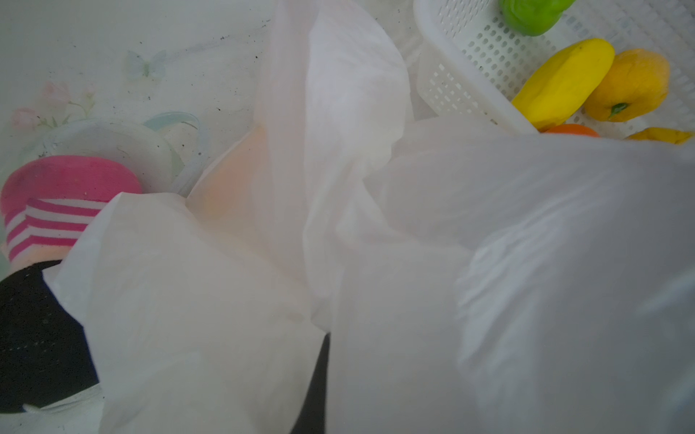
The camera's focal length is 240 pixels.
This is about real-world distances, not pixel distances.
The distance from the spot at pixel [116, 16] to the spot at pixel [246, 33] is 14.7cm.
The z-distance from the camera to the spot at pixel [236, 133] is 27.0cm.
The spot at pixel [49, 169] and the spot at pixel [116, 16] differ in depth, and the closer of them is the spot at pixel [49, 169].
Checking the spot at pixel [87, 205] against the spot at pixel [246, 33], the one with less depth is the spot at pixel [87, 205].
From the look of it, the spot at pixel [251, 33] is 28.7cm from the camera.
